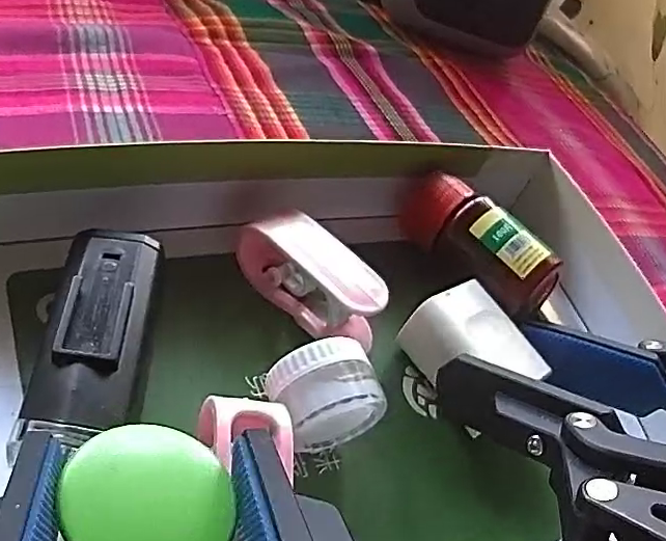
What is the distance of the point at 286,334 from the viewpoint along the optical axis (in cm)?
18.6

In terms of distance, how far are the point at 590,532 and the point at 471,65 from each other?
342mm

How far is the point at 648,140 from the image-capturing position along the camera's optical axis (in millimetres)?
458

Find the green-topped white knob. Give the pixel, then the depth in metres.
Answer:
(146, 525), 0.100 metres

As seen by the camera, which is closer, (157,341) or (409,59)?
(157,341)

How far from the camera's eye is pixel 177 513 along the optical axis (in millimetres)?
104

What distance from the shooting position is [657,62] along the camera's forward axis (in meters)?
0.558

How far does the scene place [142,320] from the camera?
14.6 centimetres

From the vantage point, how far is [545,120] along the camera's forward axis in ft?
1.263

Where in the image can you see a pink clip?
(250, 422)

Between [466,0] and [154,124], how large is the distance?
0.242 m

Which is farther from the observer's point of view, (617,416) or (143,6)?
(143,6)

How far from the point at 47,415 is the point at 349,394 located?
70mm

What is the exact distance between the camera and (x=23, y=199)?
15.9 cm

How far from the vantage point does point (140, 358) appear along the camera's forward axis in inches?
5.50

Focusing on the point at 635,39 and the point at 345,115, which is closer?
the point at 345,115

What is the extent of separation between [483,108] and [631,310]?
16.4 cm

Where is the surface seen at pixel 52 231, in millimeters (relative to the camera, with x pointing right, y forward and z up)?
(-80, 170, 12)

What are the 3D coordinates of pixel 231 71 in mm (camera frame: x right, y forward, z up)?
(-43, 281, 91)
